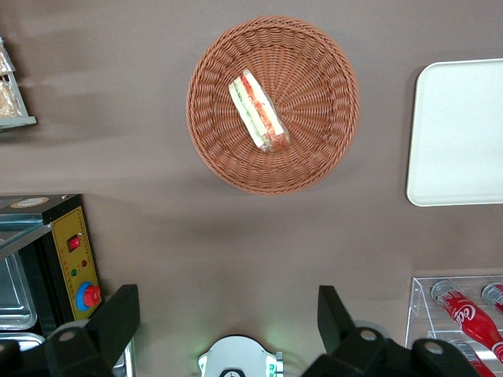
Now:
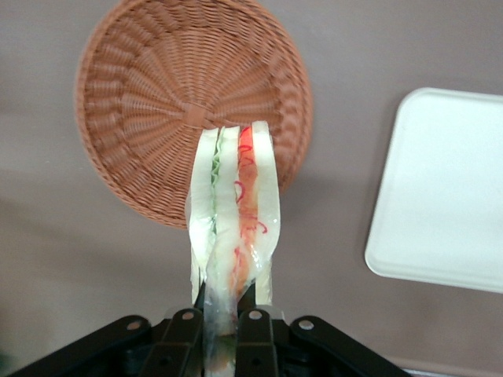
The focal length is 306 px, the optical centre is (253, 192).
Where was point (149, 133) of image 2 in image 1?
[236, 130]
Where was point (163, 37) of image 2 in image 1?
[239, 58]
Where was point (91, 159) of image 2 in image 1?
[201, 155]
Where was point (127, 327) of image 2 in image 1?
on the gripper
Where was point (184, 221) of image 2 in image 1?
[274, 189]
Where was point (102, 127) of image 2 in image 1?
[204, 131]
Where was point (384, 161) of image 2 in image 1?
[411, 120]
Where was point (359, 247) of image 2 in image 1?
[401, 188]
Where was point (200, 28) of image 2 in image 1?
[266, 48]
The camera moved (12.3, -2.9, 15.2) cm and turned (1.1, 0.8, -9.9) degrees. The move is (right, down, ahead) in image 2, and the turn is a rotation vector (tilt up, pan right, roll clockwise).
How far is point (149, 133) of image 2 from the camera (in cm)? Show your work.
In image 1: (236, 130)
Lens distortion: small
Without the rotation = (236, 130) rotated by (-1.1, -0.8, 9.9) degrees = (242, 134)
Parallax in x = 242 - 149 = 93 px
Pixels from centre = 242 - 253 = -11 px
Depth = (focal length · move right - pixels from centre · move ahead) / parallax = (306 · 12.3 - (-11) · 15.2) / 93 = (3763.8 - (-167.2)) / 93 = 3931 / 93 = 42.3 cm
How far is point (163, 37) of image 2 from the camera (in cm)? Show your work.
In image 1: (239, 58)
Lens distortion: small
Without the rotation = (239, 58) rotated by (-1.1, -0.8, 9.9) degrees = (257, 64)
Parallax in x = 257 - 163 = 94 px
Pixels from centre = 257 - 253 = 4 px
Depth = (focal length · move right - pixels from centre · move ahead) / parallax = (306 · 12.3 - 4 · 15.2) / 94 = (3763.8 - 60.8) / 94 = 3703 / 94 = 39.4 cm
